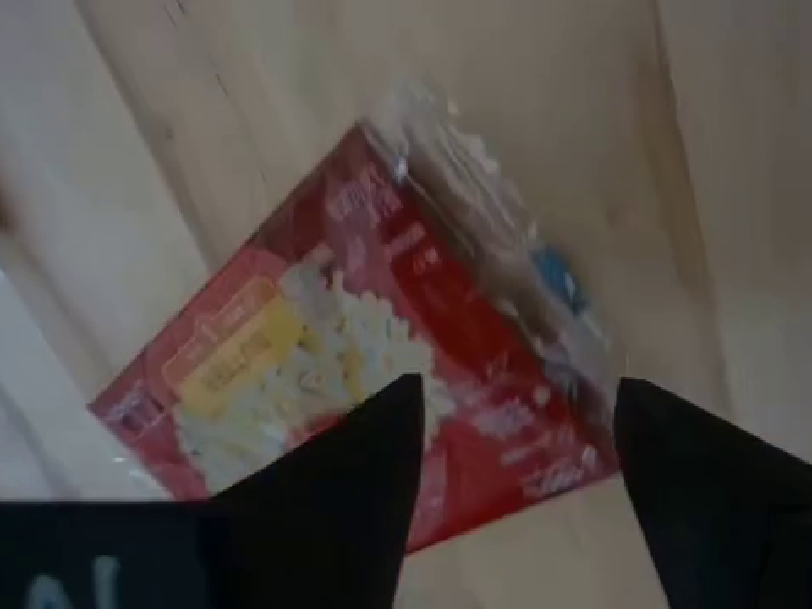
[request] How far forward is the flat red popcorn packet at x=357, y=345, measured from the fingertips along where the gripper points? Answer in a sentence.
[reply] Measured along the approach axis, the fingertips are short of the flat red popcorn packet at x=357, y=345 by 4.4 cm.
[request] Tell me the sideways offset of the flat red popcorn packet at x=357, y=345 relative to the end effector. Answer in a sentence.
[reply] With respect to the gripper tips, the lateral displacement of the flat red popcorn packet at x=357, y=345 is 4.4 cm to the left.
